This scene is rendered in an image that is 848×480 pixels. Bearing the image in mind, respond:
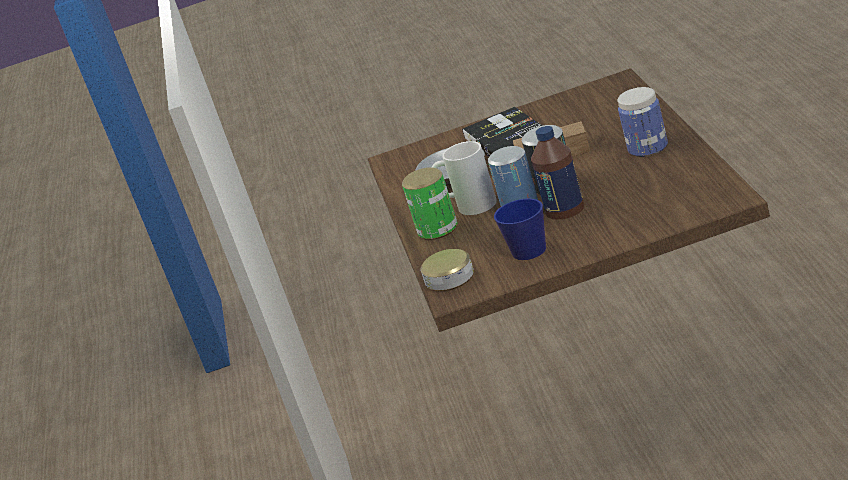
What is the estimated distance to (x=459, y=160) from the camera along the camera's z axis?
2.602 m

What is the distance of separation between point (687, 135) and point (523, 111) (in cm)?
41.7

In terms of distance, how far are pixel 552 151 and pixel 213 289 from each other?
1.763 m

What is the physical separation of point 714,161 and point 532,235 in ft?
1.255

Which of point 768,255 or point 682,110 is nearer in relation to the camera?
point 768,255

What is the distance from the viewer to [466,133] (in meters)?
2.933

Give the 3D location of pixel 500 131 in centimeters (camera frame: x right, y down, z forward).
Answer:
(15.0, -21.3, 288.7)

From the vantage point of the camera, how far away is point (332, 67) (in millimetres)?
5587

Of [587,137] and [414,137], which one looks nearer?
[587,137]

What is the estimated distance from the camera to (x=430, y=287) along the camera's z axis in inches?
96.34

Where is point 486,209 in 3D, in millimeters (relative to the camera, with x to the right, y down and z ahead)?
(112, -55, 2651)

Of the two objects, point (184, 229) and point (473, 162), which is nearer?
point (473, 162)

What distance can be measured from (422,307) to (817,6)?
1876 millimetres

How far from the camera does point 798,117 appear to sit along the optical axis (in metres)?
4.151

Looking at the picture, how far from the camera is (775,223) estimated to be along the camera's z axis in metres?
3.682

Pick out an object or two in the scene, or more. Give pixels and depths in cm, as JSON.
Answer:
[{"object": "mug", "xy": [468, 177], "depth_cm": 261.7}]

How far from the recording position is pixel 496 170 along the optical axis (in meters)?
2.532

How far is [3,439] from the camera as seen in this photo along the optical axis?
381.6 cm
